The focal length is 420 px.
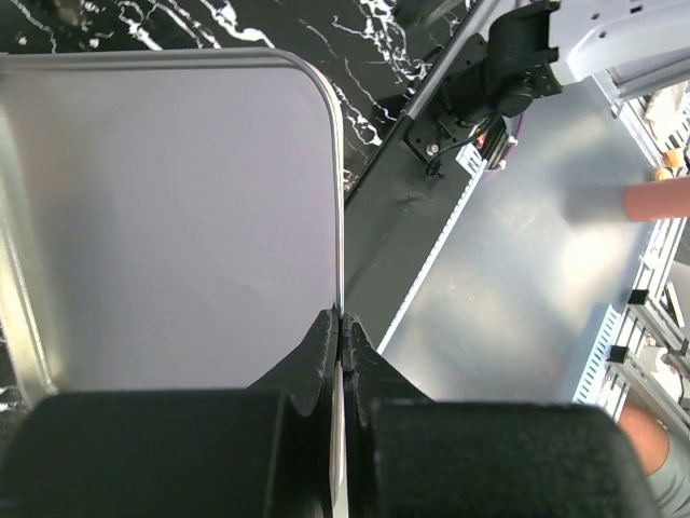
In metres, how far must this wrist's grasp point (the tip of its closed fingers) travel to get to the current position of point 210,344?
0.065

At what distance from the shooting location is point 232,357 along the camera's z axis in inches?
7.00

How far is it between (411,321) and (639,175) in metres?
0.560

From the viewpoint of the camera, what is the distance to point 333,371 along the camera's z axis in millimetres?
89

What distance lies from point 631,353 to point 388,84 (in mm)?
582

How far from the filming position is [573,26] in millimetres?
375

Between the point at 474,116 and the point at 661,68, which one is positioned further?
the point at 661,68

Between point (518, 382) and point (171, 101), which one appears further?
point (518, 382)

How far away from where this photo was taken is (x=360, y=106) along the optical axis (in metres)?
0.469

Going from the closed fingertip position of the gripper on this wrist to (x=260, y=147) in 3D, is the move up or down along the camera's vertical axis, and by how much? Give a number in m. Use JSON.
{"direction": "up", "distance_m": 0.056}

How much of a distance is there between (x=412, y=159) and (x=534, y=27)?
17.5 centimetres

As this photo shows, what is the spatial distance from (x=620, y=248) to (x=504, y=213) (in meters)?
0.285

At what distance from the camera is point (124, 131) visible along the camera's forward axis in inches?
5.82

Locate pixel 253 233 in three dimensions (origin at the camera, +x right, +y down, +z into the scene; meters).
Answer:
(-0.033, -0.010, 0.150)

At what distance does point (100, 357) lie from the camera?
0.622 ft

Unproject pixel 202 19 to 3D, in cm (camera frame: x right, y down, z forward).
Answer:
(-13.5, -22.7, 39.0)

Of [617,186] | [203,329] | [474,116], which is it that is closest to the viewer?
[203,329]

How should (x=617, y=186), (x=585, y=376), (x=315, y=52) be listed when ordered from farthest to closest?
(x=617, y=186) → (x=585, y=376) → (x=315, y=52)

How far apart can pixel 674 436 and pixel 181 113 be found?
0.939m

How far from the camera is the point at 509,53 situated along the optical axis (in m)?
0.413

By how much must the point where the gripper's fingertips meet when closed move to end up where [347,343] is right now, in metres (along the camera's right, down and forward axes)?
(0.002, 0.001, -0.045)

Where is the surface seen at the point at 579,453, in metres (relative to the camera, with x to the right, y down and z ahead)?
(0.017, 0.014, 0.031)

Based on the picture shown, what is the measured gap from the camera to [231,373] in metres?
0.182

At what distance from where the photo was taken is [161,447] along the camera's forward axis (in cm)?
3.1

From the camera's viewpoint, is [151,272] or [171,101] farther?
[151,272]

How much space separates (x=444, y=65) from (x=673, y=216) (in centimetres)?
48.0

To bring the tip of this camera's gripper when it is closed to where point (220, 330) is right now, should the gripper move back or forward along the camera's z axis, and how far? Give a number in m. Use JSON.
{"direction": "forward", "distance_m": 0.025}
